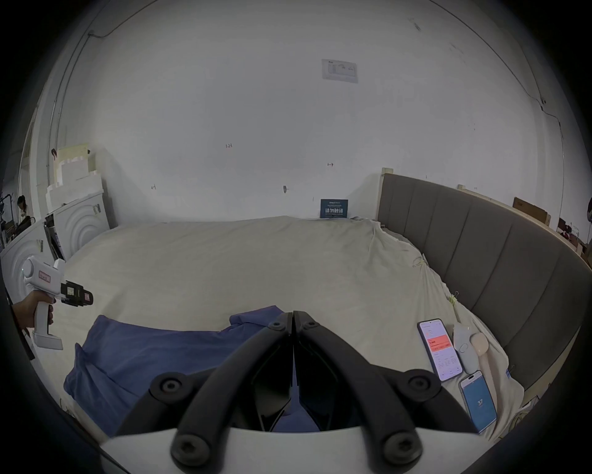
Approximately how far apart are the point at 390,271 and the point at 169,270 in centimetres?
76.0

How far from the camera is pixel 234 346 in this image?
0.297m

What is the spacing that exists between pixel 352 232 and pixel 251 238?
48.2 centimetres

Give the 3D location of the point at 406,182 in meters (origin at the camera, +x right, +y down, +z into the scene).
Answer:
(0.511, -0.252, 0.681)

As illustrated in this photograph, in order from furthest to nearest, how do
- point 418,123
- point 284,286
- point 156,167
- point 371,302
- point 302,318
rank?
point 156,167, point 418,123, point 284,286, point 371,302, point 302,318

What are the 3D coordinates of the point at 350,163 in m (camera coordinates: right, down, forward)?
(0.332, -0.454, 0.976)

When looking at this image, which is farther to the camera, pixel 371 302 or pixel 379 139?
pixel 379 139

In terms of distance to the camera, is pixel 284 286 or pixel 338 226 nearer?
pixel 284 286

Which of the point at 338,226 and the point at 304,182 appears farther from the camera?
the point at 304,182

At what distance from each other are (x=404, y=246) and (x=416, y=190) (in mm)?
246

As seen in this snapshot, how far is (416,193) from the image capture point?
609mm

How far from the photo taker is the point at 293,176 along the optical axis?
3.312ft

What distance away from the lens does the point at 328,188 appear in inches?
40.96

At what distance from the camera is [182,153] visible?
0.907 m

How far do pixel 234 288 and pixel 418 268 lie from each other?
0.597m

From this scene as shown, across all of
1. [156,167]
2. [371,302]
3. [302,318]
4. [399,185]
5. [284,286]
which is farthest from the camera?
[156,167]

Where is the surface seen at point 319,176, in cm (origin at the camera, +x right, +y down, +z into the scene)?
(14.1, -36.9, 101.1)

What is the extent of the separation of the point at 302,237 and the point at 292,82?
2.985 feet

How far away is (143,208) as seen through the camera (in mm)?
1035

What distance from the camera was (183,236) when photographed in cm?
78.1

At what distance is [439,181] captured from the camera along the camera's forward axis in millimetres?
1001

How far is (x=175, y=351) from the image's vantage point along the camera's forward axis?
0.260 metres

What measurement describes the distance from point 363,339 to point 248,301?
0.292m
